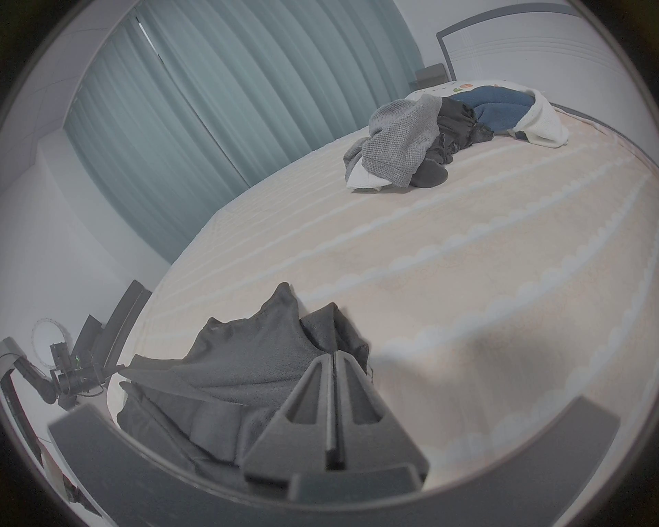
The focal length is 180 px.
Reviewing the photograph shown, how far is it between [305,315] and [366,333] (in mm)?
58

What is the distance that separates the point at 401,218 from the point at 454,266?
0.314 feet

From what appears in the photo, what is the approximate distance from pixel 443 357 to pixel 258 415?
147mm

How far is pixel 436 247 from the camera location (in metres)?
0.159

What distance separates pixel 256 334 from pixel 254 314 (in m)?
0.030

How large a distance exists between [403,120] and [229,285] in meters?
0.390

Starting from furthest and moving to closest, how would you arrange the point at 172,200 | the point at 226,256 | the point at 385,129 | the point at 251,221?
the point at 172,200 > the point at 251,221 > the point at 226,256 > the point at 385,129

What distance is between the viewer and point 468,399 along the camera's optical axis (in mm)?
74

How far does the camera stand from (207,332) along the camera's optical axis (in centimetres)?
20.7

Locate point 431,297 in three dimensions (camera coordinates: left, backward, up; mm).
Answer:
(-83, -131, -27)

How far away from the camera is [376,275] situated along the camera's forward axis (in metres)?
0.172

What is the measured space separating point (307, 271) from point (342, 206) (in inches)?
5.57

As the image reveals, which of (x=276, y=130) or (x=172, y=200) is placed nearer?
(x=276, y=130)

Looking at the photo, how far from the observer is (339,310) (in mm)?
163

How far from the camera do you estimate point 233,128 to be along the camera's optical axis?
1059mm

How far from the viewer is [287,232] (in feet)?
1.070

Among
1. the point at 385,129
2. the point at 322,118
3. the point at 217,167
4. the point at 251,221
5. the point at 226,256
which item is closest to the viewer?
the point at 385,129

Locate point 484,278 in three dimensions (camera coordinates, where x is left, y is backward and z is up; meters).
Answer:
(-0.127, -0.117, -0.012)

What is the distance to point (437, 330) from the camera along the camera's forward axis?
0.371 ft

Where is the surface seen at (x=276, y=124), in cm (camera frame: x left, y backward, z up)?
(38.9, -107.3, 102.9)

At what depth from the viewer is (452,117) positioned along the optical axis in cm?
22.1

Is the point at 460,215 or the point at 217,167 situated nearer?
the point at 460,215

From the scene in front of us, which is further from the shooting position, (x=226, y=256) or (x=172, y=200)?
(x=172, y=200)
